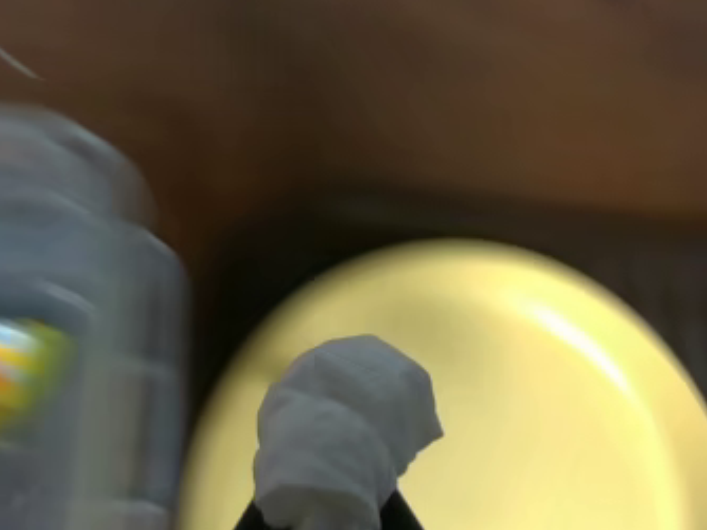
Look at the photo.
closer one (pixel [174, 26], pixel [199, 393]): pixel [199, 393]
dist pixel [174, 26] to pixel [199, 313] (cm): 12
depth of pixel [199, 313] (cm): 24
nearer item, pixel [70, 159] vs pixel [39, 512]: pixel [39, 512]
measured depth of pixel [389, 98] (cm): 28
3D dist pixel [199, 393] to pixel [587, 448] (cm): 14
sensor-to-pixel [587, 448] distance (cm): 25
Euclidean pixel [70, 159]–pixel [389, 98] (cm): 13
